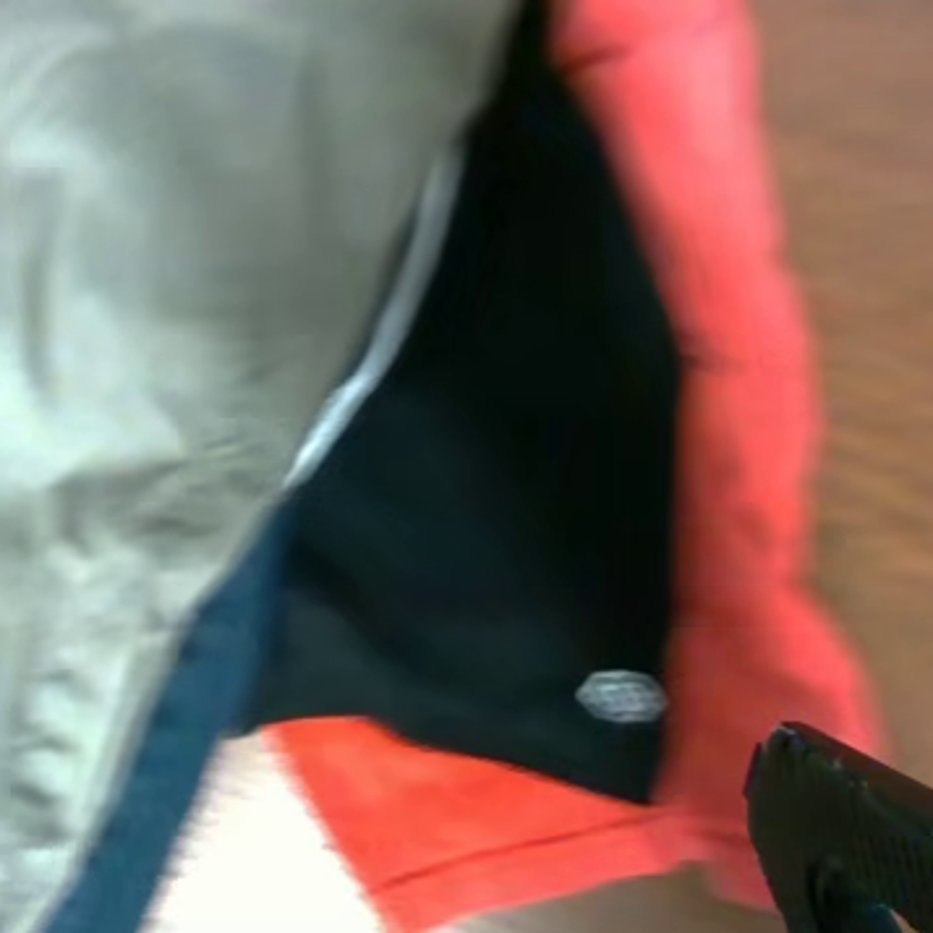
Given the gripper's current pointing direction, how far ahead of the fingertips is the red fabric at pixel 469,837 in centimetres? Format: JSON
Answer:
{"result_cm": 12.9}
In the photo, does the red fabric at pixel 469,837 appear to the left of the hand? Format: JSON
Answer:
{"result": false}
